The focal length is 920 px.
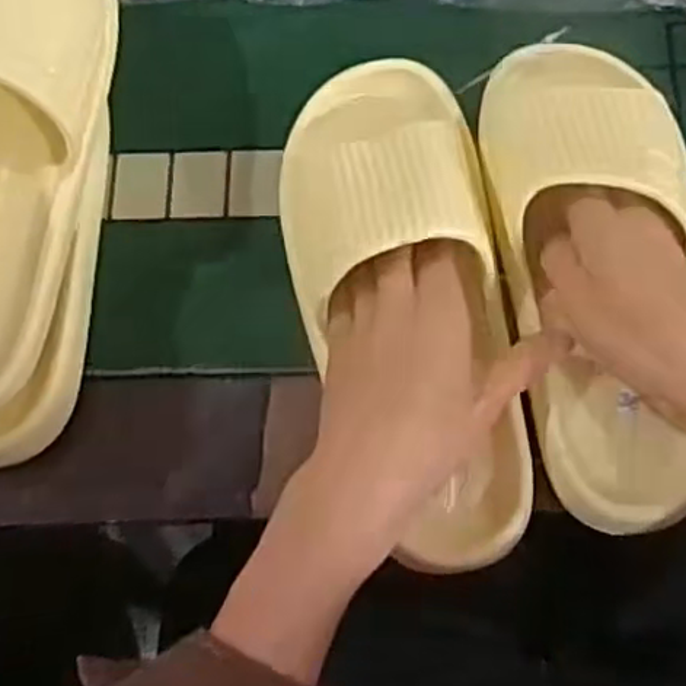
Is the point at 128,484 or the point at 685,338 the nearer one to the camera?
the point at 685,338

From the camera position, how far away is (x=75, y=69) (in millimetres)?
426

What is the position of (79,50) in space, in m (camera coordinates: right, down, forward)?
(-0.120, -0.136, 0.431)

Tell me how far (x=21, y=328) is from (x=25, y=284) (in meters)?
0.020

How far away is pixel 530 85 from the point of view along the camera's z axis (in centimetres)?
48.4

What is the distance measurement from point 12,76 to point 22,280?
9.1cm

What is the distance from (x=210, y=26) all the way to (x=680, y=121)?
26.7cm

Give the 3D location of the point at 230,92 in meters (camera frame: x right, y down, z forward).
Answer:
(-0.063, -0.144, 0.528)

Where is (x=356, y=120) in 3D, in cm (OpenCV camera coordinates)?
(0.7, -11.3, 45.8)

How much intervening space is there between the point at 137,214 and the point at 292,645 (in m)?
0.251

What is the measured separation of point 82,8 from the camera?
0.437m

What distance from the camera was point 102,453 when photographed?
0.471 metres

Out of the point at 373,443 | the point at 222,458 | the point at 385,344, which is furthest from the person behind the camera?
the point at 222,458

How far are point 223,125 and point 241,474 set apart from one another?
0.654 ft

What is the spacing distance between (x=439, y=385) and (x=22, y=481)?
0.220 metres

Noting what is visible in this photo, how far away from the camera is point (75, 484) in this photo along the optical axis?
0.469 m

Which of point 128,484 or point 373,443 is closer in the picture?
point 373,443

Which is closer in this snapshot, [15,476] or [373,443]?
[373,443]

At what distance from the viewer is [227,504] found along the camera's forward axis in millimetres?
452

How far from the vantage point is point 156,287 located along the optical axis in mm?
481

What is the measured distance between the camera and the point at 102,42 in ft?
1.456

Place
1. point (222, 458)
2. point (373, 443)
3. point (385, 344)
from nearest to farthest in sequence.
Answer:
point (373, 443) → point (385, 344) → point (222, 458)

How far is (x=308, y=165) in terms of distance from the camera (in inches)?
18.18
